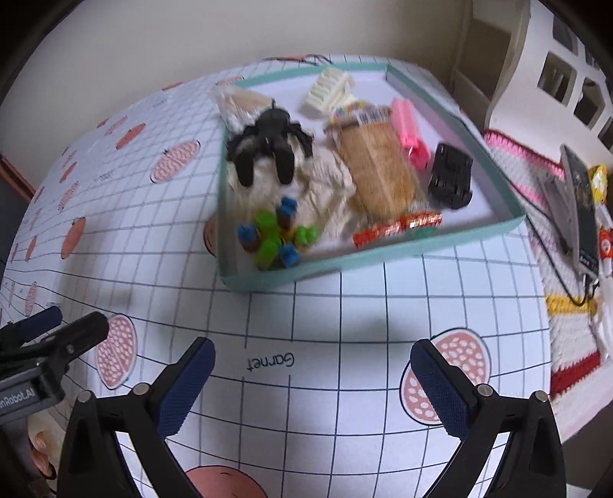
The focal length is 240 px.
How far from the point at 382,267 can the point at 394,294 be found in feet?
0.064

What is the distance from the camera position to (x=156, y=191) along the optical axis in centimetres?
20.3

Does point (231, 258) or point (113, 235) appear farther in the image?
point (113, 235)

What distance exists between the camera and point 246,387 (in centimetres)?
12.8

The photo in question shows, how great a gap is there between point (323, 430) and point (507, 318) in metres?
0.151

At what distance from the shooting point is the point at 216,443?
0.373ft

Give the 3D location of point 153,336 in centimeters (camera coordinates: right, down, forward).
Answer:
(-11.9, 5.0, 14.4)

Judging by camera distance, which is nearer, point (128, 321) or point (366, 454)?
point (366, 454)

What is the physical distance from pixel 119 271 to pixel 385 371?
237 millimetres

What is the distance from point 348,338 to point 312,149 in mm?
122

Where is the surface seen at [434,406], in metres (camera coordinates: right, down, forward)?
(0.051, 0.056, 0.076)

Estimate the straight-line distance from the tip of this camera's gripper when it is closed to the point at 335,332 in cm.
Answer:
1.6

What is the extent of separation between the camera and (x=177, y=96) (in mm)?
317

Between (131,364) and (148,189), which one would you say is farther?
(148,189)

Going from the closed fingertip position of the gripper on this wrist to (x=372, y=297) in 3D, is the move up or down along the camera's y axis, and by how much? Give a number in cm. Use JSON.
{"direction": "up", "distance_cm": 1.9}

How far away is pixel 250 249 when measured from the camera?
0.124 metres

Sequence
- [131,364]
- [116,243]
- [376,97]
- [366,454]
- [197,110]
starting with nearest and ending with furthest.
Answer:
[366,454] → [131,364] → [116,243] → [376,97] → [197,110]

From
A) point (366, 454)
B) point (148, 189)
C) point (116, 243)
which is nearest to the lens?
point (366, 454)

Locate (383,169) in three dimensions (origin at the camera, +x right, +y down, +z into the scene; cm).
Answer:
(4.3, -6.0, 12.7)

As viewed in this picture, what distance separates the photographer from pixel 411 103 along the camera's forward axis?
0.224 metres

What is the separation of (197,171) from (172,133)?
0.427 feet

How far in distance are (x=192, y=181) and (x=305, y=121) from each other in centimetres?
13.3

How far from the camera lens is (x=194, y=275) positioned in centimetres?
16.0

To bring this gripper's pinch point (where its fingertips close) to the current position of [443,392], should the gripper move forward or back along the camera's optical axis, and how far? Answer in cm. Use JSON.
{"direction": "back", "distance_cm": 5.9}

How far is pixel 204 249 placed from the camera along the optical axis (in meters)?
0.168

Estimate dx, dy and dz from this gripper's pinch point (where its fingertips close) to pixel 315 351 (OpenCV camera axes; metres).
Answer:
(0.002, 0.012, 0.005)

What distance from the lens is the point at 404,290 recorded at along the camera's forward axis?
0.144 meters
